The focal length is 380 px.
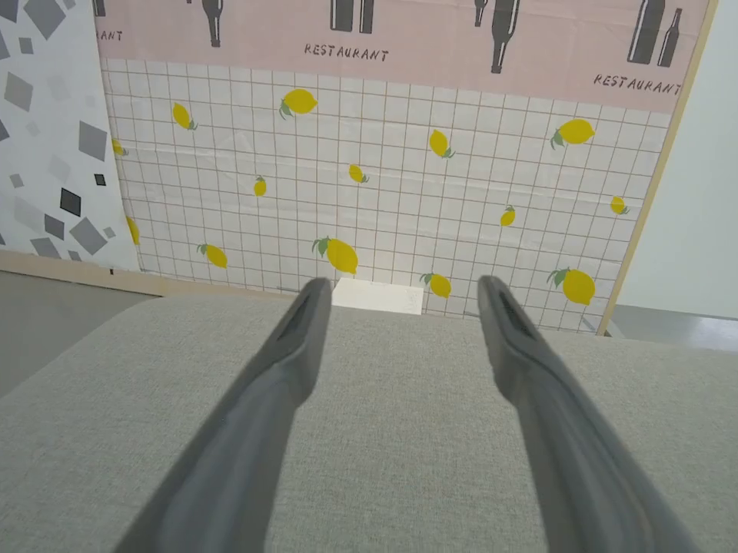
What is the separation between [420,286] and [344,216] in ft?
0.834

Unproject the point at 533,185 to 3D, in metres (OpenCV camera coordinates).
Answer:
(0.357, -0.200, 0.791)

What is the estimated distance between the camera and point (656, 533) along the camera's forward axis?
47 millimetres

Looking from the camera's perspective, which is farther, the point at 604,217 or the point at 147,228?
the point at 147,228

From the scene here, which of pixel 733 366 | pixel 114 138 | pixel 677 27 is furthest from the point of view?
pixel 114 138

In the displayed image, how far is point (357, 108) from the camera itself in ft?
2.563

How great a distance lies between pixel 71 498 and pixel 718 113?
1.288 m

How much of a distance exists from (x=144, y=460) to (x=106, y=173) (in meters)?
0.930

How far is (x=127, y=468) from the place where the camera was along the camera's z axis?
24.8 centimetres

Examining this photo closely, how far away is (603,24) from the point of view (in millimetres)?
649

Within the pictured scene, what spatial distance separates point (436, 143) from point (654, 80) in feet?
1.443

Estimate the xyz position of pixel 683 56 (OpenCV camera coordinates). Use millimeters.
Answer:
(602, -422, 647)

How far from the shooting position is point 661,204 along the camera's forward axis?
0.922 m

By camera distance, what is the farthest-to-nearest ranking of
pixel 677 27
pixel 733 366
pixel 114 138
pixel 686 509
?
pixel 114 138, pixel 677 27, pixel 733 366, pixel 686 509

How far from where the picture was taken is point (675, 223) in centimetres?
94.0

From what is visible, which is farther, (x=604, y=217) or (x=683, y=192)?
(x=683, y=192)

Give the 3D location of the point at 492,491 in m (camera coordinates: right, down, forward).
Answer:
(0.078, 0.135, 0.235)

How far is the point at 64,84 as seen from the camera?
0.855 m

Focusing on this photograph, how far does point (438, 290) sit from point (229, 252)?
546 mm

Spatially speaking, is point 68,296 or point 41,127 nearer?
point 41,127

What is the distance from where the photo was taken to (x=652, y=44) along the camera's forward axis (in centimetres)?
64.8

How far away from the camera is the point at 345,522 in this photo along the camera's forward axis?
21.8 centimetres

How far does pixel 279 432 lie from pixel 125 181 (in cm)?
108.1
